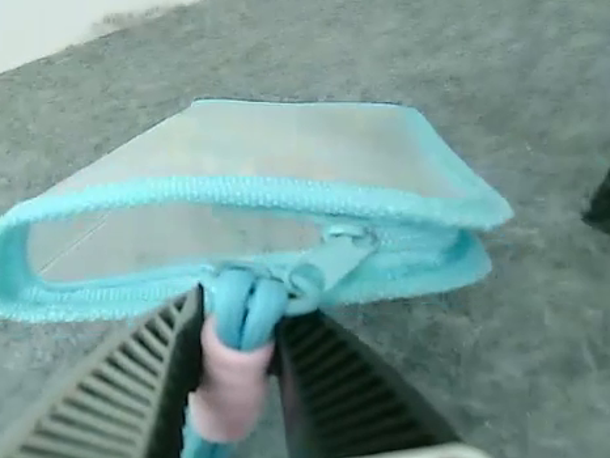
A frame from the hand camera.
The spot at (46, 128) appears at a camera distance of 38.8 centimeters.
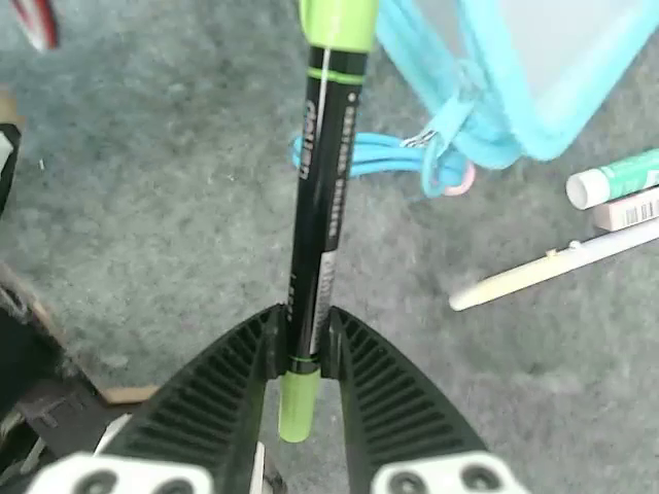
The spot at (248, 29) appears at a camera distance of 23.0 centimeters.
